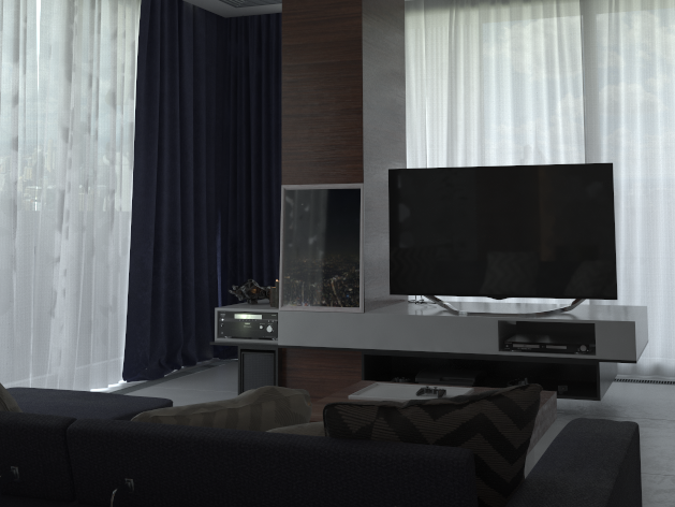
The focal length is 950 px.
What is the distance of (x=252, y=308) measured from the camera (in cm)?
553

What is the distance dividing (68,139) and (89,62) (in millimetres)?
525

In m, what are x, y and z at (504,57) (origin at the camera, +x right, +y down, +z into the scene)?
(1.16, -1.35, 6.45)

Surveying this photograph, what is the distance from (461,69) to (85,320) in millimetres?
3024

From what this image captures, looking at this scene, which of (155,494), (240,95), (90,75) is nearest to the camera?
(155,494)

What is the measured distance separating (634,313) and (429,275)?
3.61ft

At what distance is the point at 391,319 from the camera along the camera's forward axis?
203 inches

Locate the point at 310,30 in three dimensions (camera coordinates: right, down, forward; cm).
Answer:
(-16, -127, 533)

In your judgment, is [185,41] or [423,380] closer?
[423,380]

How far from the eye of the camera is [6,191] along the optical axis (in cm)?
503

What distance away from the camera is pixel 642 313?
16.8 feet

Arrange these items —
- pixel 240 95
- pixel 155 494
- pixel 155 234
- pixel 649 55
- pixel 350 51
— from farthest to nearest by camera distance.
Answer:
pixel 240 95 > pixel 155 234 > pixel 649 55 > pixel 350 51 > pixel 155 494

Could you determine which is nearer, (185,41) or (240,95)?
(185,41)

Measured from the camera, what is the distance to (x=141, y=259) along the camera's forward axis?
6.20 meters

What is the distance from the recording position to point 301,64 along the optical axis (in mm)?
5354

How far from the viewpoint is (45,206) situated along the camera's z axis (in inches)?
212

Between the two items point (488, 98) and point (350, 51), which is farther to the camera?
point (488, 98)

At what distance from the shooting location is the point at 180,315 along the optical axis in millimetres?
6582

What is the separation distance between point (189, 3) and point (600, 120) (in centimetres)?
298

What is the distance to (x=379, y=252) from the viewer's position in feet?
18.0

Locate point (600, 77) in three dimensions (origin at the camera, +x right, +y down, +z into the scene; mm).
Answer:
(1749, -1159, 6181)

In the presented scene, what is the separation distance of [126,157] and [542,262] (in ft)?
8.92

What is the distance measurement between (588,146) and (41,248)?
348 cm
